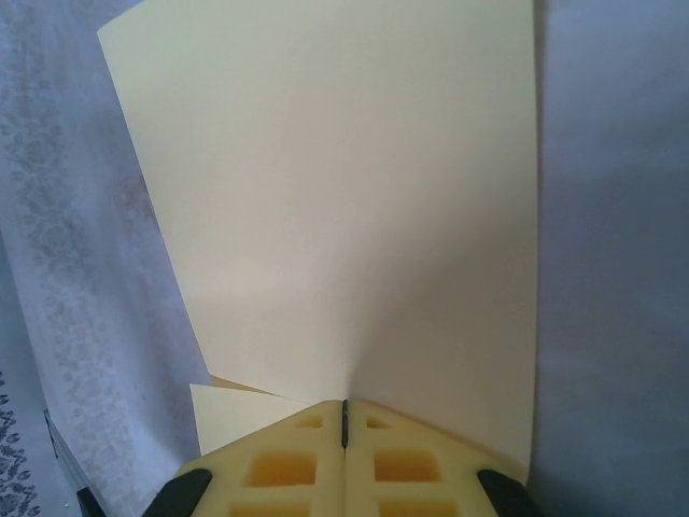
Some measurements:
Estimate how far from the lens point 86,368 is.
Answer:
~310 millimetres
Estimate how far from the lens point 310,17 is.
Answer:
~79 millimetres
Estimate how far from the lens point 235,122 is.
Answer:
~103 millimetres
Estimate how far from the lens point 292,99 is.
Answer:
~87 millimetres
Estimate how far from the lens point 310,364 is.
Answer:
~103 millimetres
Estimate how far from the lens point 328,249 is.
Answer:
~89 millimetres
